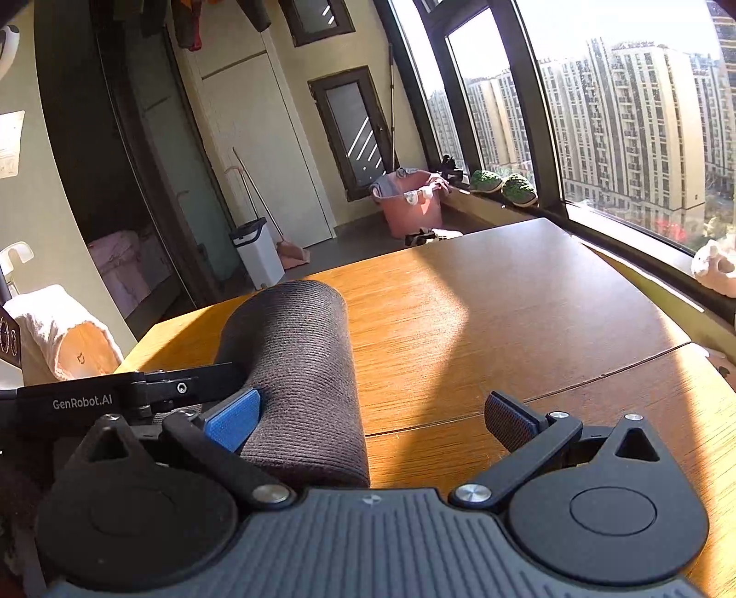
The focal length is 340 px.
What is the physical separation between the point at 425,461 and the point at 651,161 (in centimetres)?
107.9

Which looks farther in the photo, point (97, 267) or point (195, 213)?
point (195, 213)

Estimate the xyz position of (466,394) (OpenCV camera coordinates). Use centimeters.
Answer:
(5.5, 4.9, 20.4)

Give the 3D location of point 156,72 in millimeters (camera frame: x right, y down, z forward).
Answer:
(-1501, -1658, 1538)

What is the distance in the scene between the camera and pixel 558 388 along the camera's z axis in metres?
0.182

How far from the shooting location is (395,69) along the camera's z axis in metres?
2.066

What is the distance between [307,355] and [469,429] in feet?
0.321

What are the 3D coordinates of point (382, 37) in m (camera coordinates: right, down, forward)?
(0.046, -2.039, 1.915)

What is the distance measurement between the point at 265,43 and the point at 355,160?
1168 mm

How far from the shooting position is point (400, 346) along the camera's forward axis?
0.263 meters

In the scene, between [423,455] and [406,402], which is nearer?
[423,455]

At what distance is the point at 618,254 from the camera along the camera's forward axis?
0.860 meters

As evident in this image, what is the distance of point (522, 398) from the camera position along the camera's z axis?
18.7cm

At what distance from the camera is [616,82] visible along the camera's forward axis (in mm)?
658

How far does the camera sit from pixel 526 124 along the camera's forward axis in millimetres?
1081

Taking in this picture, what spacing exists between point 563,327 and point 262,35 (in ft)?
8.809

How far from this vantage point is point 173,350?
37.4cm

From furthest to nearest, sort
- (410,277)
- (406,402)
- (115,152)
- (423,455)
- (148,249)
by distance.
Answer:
(148,249), (115,152), (410,277), (406,402), (423,455)

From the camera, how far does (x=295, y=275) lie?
2.110m

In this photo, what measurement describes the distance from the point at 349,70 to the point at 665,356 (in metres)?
2.616

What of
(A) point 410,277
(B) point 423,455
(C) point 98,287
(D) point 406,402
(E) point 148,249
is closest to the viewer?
(B) point 423,455

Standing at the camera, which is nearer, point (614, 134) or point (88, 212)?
point (614, 134)

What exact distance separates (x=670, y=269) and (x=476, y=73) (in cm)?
131.0
